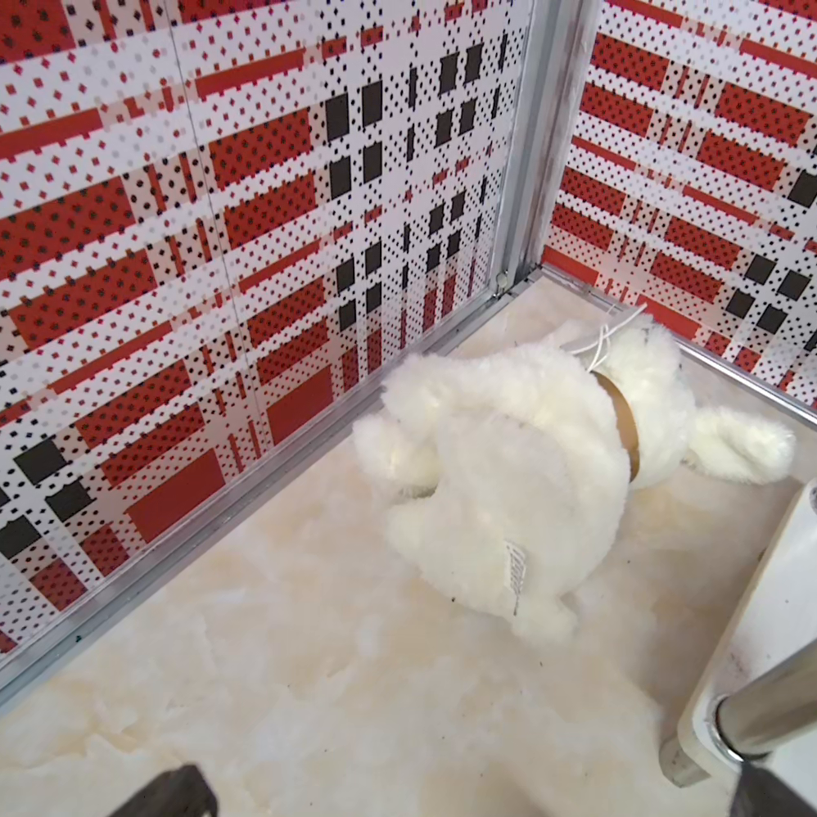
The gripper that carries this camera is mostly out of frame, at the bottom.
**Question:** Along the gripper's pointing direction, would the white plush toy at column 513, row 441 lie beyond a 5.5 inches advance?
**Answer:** Yes.

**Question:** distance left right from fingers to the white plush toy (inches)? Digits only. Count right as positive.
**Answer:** 1.1

